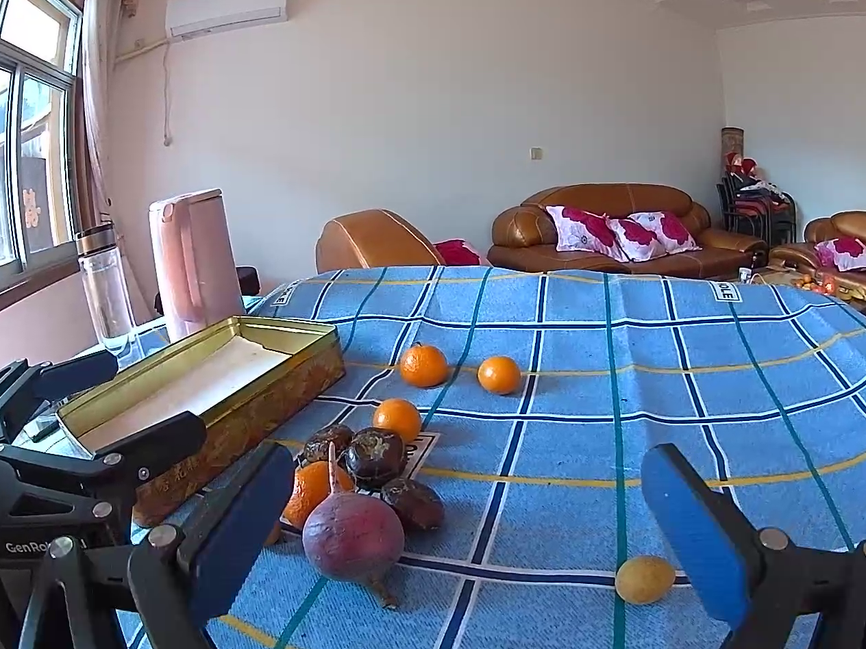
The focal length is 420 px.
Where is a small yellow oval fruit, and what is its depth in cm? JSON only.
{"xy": [645, 578], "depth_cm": 15.8}
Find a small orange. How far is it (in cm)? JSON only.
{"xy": [394, 414], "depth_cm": 30.8}
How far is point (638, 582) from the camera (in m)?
0.159
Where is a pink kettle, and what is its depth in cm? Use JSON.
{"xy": [192, 250], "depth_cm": 48.9}
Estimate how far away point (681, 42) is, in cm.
310.4
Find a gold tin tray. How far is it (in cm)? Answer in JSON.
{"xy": [257, 408], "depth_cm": 32.0}
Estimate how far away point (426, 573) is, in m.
0.197
